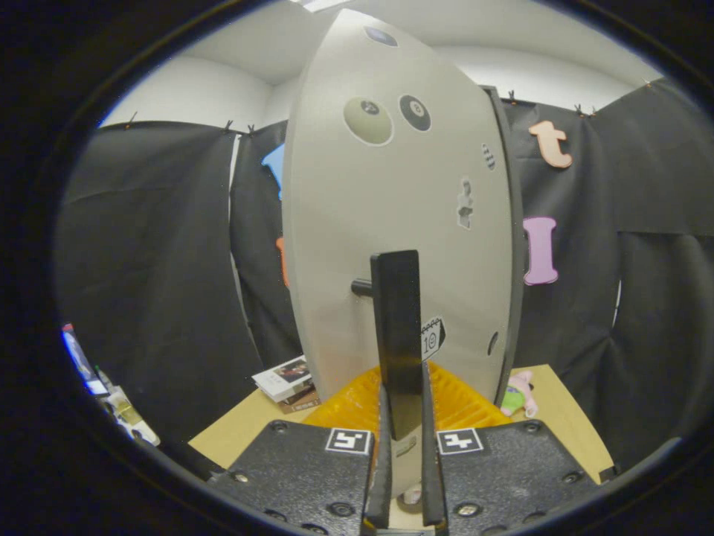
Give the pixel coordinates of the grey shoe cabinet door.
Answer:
(381, 246)

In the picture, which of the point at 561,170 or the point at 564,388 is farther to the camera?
the point at 561,170

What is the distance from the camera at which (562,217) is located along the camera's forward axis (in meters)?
0.721

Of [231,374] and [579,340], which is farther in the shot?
[231,374]

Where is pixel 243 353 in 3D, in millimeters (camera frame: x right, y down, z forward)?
(-620, 492, 1117)

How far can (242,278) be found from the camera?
1.145m

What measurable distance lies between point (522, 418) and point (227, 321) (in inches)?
51.15

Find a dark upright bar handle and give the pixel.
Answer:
(397, 327)

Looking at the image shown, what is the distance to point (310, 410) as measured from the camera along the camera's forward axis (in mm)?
686

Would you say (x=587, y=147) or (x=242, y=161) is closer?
(x=587, y=147)

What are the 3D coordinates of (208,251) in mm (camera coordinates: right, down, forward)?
(-736, -99, 1036)

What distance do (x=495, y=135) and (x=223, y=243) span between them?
1.206 metres

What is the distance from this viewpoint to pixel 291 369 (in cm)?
77.3

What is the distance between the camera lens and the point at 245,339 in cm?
114.0

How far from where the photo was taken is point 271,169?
3.537 feet

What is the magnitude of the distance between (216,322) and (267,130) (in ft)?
3.802

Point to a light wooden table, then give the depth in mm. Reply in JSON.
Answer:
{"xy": [561, 417], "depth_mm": 380}

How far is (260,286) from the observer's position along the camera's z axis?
1.110m

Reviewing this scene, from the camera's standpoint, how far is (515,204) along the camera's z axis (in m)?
0.325

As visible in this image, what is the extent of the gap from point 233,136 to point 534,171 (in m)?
1.556
